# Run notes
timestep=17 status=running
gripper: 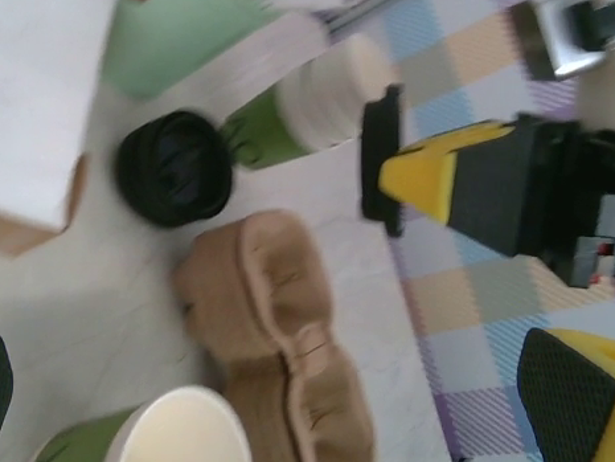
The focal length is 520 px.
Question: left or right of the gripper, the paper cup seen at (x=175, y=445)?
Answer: Left.

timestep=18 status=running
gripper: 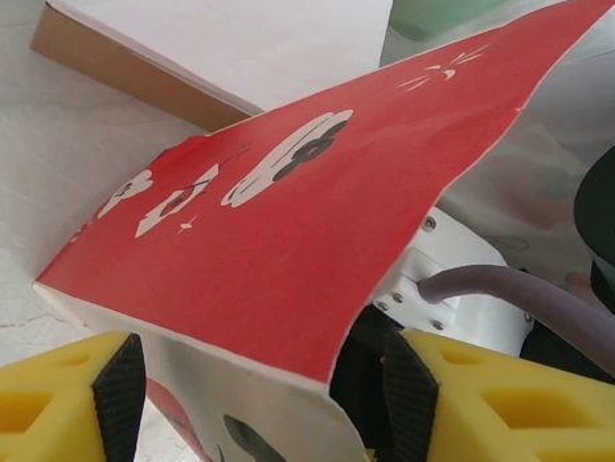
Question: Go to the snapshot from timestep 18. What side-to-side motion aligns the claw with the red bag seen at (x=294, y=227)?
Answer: 0.6 cm right, roughly.

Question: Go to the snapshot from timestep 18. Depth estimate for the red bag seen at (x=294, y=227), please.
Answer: I'd estimate 10.0 cm.

